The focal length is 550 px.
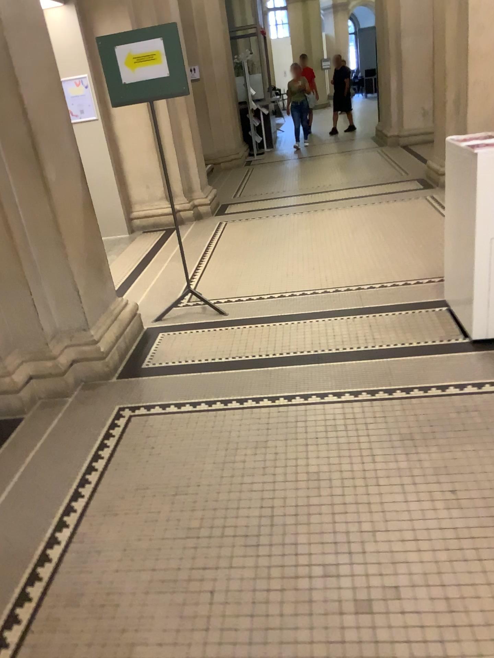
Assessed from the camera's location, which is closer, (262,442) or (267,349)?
(262,442)

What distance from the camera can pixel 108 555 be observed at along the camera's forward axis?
1913mm

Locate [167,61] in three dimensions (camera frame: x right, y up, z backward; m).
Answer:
(-0.48, 1.57, -3.30)

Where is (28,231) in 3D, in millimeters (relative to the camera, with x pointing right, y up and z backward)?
(-1121, 467, -2814)

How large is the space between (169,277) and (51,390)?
1940 millimetres

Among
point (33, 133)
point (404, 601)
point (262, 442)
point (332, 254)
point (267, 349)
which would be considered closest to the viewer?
point (404, 601)

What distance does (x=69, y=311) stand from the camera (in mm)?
3070

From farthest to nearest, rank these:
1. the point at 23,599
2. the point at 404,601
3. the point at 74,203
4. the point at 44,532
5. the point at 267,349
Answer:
the point at 267,349, the point at 74,203, the point at 44,532, the point at 23,599, the point at 404,601

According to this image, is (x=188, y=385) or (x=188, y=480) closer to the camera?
(x=188, y=480)

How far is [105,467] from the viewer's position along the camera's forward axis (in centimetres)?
238

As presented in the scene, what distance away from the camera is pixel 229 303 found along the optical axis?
12.9 ft

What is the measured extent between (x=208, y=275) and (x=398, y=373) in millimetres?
2234

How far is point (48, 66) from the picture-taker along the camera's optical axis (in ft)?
9.45

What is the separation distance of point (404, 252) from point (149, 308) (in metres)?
2.03

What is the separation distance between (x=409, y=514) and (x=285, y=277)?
2585 millimetres

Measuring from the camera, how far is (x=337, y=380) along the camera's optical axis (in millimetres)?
2713

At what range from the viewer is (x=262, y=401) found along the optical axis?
2.70 m

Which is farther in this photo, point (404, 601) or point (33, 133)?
point (33, 133)

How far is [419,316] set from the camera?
10.8ft

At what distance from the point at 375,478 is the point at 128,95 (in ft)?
8.87

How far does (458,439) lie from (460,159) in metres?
1.49

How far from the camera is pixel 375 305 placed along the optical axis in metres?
3.50

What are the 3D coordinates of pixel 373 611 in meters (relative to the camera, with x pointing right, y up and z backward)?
(0.36, -0.83, -1.56)
